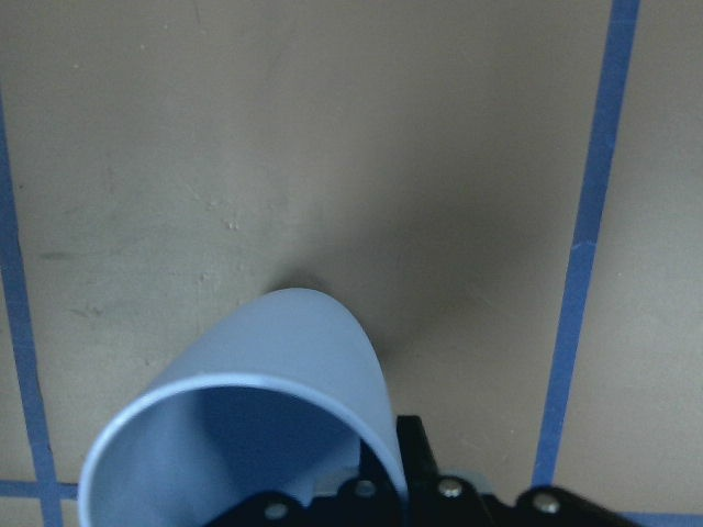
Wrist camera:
The spot at pixel column 185, row 244 is at a depth of 21cm.
The range from the camera to the spot at pixel column 586, row 57 is 19cm.
From where the picture was taken, the spot at pixel column 309, row 198 is about 20cm away.
As the crow flies, the spot at pixel column 156, row 506 to the spot at pixel column 586, row 57 is 21cm.
Between the spot at pixel column 512, row 388 and the spot at pixel column 156, row 506, the greater distance from the camera belongs to the spot at pixel column 512, row 388.
From where the picture was taken, the spot at pixel column 38, row 90 is about 19cm away.
The spot at pixel column 310, row 290 sits 21cm from the camera.
The straight-line distance between the spot at pixel column 185, row 244 and the spot at pixel column 310, row 290 is 5cm.
